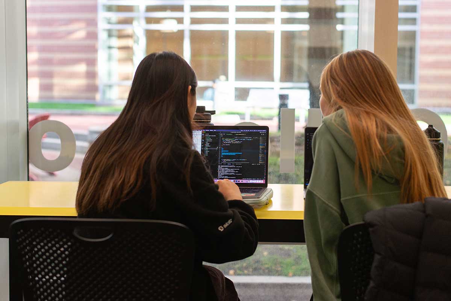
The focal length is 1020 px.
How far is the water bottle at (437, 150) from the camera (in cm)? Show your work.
Edge pixels: (424, 129), (443, 177)
Physical size ~ 18.1 cm
Size in the image = sqrt((443 - 424)**2 + (177 - 129)**2) = 52 px
Distance = focal length * physical size / size in the image = 1020 * 18.1 / 52 = 355.0 cm
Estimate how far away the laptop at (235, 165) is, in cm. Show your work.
Edge pixels: (254, 126), (254, 207)
Physical size ~ 29.0 cm
Size in the image = 207 - 126 = 81 px
Distance = focal length * physical size / size in the image = 1020 * 29.0 / 81 = 365.2 cm
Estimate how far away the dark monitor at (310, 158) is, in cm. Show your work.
Edge pixels: (313, 126), (304, 198)
Physical size ~ 25.5 cm
Size in the image = sqrt((313 - 304)**2 + (198 - 126)**2) = 73 px
Distance = focal length * physical size / size in the image = 1020 * 25.5 / 73 = 356.3 cm
